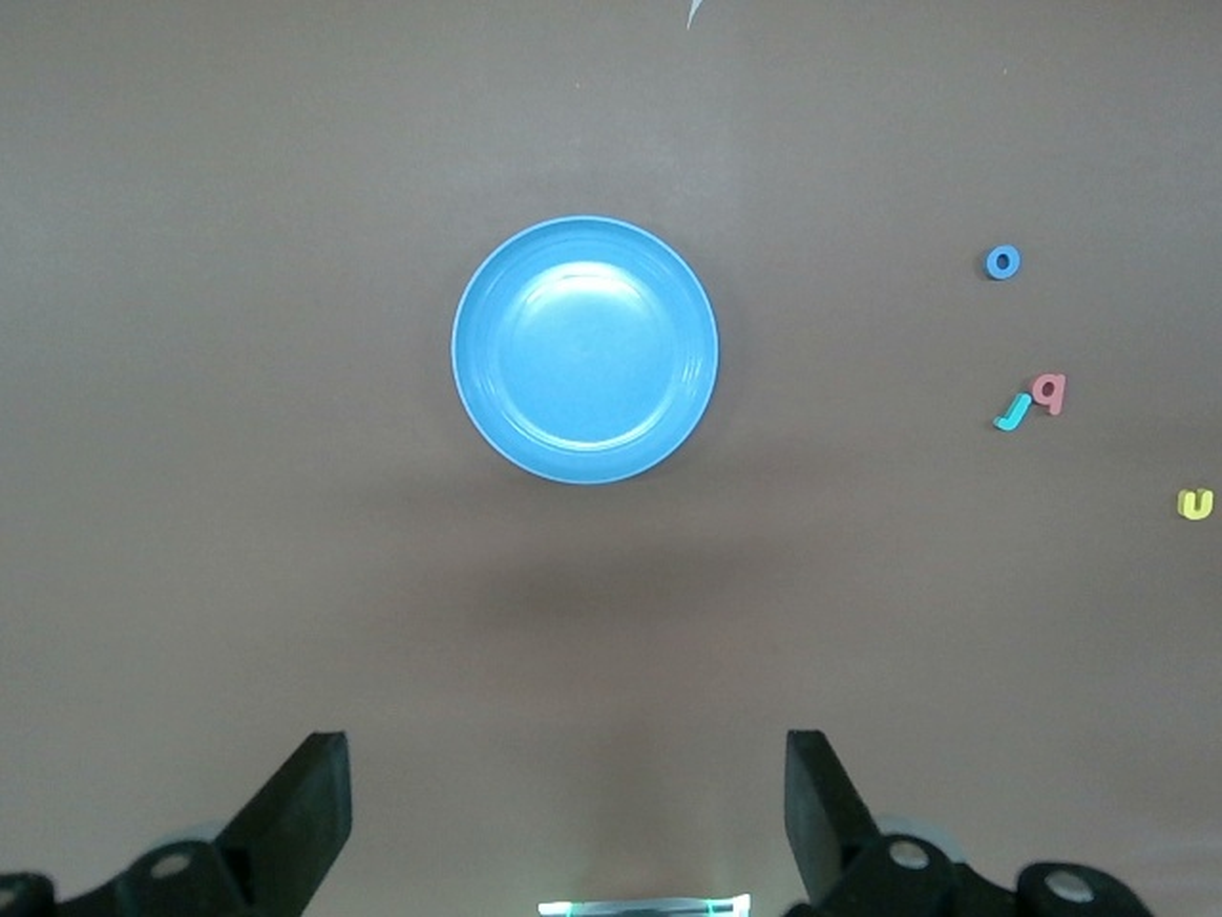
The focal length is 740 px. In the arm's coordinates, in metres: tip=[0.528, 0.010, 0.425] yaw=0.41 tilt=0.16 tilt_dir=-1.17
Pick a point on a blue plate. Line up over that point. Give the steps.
Blue plate: pixel (583, 323)
Going straight down, the gripper lands at: (603, 413)
Offset right in the picture ~ -0.014 m
Offset up in the picture ~ 0.069 m
Picture right, in the arm's axes = (cos(yaw), sin(yaw)) = (cos(0.41), sin(0.41)) = (0.917, 0.399)
Picture up, in the arm's axes = (-sin(yaw), cos(yaw)) = (-0.399, 0.917)
Move = offset right * picture right + offset up * picture up = -0.014 * (0.917, 0.399) + 0.069 * (-0.399, 0.917) = (-0.040, 0.058) m
Goal = tip + move = (0.528, 0.010) + (-0.040, 0.058) = (0.488, 0.068) m
Length of the move = sqrt((-0.040)**2 + 0.058**2) = 0.070 m
Lined up before moving (within 0.02 m)? 0.070 >= 0.02, so no
